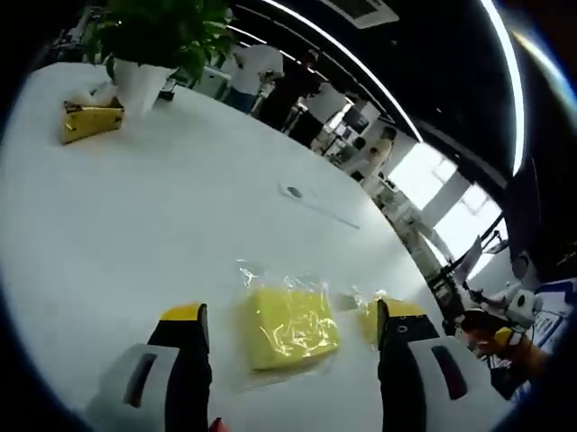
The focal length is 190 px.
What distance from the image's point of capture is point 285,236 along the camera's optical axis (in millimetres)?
317

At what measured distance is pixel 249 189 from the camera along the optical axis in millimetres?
354

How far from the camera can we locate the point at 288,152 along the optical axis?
2.332ft

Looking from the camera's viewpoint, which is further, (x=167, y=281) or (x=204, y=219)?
(x=204, y=219)

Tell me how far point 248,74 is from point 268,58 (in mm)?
302

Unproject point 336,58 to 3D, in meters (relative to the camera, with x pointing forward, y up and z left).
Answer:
(3.884, 4.400, -1.247)

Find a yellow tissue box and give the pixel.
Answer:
[90,121]

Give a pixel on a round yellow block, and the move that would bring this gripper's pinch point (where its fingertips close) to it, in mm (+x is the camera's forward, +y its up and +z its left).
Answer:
(370, 314), offset (133, -107, -128)

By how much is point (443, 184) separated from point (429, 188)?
44.9cm

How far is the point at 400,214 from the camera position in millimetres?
4588

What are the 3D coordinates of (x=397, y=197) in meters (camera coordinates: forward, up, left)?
(4.430, 0.483, -2.734)

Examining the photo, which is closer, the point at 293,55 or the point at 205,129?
the point at 205,129

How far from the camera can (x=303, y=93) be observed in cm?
225.8

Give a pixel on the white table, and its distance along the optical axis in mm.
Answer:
[135,207], 170 mm

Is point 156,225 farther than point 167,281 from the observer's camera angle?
Yes

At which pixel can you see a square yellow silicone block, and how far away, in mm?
(290, 326), 148 mm

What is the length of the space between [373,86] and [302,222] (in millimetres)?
5969

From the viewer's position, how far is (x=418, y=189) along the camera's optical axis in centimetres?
454.6

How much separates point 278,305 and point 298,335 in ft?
0.11

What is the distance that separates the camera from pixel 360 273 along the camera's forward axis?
0.38 m

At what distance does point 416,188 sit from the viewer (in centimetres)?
460.0

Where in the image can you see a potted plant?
(162, 31)
